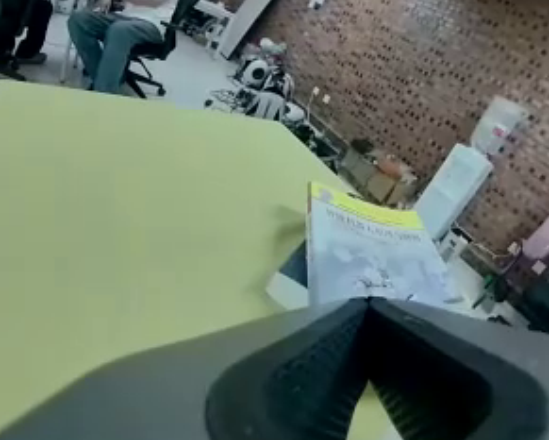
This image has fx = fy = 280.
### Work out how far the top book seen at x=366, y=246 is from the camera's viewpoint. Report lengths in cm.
about 34.4 centimeters

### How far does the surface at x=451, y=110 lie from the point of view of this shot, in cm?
about 205.7 centimeters

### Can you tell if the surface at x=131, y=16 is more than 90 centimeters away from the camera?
yep

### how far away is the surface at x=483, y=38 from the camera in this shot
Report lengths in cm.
about 172.8 centimeters

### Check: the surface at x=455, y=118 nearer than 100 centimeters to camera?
nope

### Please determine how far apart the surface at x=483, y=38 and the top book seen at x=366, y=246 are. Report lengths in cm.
about 270.7 centimeters

